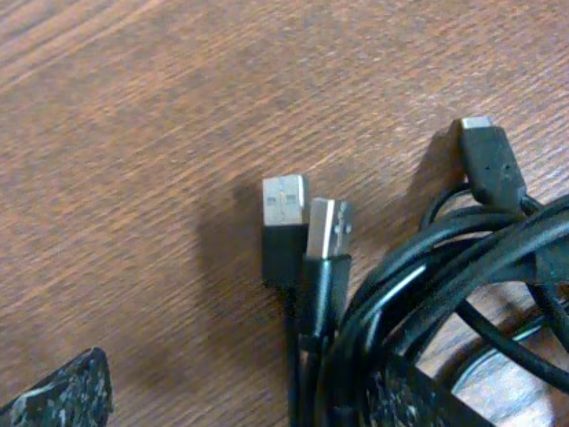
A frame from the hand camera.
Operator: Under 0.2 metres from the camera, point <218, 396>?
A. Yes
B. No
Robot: A. Yes
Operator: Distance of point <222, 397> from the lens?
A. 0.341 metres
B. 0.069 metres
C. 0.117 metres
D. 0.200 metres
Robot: C. 0.117 metres
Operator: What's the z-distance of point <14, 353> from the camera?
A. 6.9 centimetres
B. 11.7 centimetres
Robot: B. 11.7 centimetres
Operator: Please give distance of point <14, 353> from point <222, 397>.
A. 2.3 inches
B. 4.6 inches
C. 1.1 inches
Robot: A. 2.3 inches
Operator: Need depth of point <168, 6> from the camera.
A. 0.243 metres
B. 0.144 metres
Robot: B. 0.144 metres
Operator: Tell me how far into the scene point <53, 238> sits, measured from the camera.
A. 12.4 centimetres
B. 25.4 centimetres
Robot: A. 12.4 centimetres
